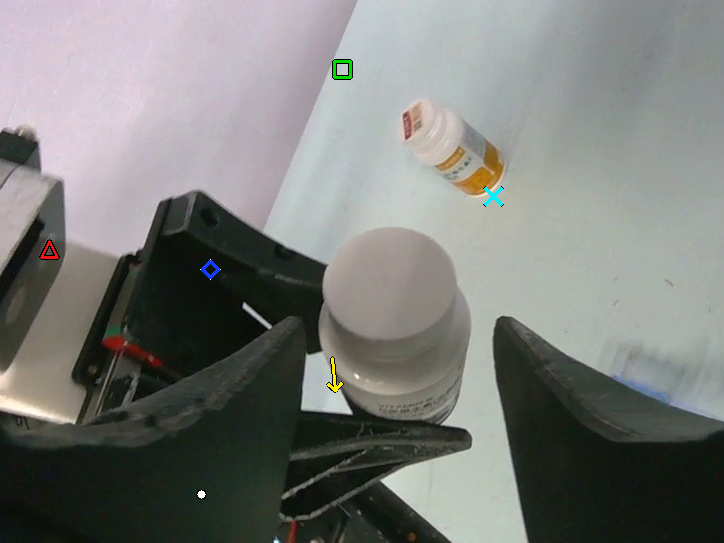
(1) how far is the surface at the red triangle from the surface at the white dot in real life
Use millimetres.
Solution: The distance of the surface at the white dot from the surface at the red triangle is about 96 millimeters.
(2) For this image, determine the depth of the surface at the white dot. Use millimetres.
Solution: By my estimate, the surface at the white dot is 80 millimeters from the camera.
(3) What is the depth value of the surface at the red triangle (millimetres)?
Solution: The distance from the camera to the surface at the red triangle comes out to 141 millimeters.
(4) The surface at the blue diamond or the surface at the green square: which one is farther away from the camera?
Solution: Seen from the camera, of the surface at the blue diamond and the surface at the green square the further one is the surface at the green square.
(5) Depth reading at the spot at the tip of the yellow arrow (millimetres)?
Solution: Looking through the camera, the spot at the tip of the yellow arrow is about 518 millimeters away.
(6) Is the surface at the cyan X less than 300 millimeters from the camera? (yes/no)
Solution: no
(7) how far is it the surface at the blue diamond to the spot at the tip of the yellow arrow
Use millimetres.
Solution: In the real scene, the surface at the blue diamond and the spot at the tip of the yellow arrow are separated by 354 millimeters, point to point.
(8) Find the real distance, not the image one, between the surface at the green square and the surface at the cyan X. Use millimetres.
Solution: The 3D distance between the surface at the green square and the surface at the cyan X comes to 375 millimeters.
